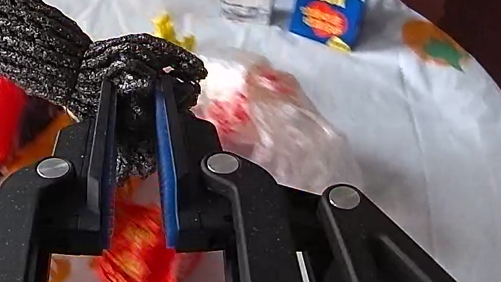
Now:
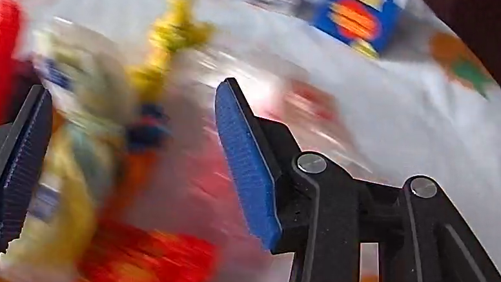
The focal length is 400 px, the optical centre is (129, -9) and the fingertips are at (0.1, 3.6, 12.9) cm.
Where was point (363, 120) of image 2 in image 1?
[341, 104]
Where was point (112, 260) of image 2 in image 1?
[123, 232]
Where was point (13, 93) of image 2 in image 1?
[26, 105]
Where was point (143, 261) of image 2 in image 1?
[149, 230]
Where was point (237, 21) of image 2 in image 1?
[218, 34]
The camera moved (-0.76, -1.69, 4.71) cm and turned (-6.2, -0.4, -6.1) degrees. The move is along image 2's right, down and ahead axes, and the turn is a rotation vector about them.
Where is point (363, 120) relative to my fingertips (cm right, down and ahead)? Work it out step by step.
Match in image 1: (341, 104)
Lens distortion: too large to triangulate
Depth by eye ~ 25.4 cm
Right of the camera ~ 17.8 cm
Down from the camera ~ 9.8 cm
Offset = (right, down, depth) - fingertips = (17.8, 9.8, 25.4) - (0.1, 3.6, 12.9) = (17.7, 6.2, 12.5) cm
Is that point where the fingertips would close? no
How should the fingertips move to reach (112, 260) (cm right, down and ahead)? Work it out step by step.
Match in image 1: (123, 232)
Lens distortion: too large to triangulate
Depth by eye ~ 15.0 cm
Right of the camera ~ -0.8 cm
Down from the camera ~ 12.1 cm
Offset = (right, down, depth) - fingertips = (-0.8, 12.1, 15.0) - (0.1, 3.6, 12.9) = (-0.9, 8.5, 2.1) cm
Is that point where the fingertips would close? no
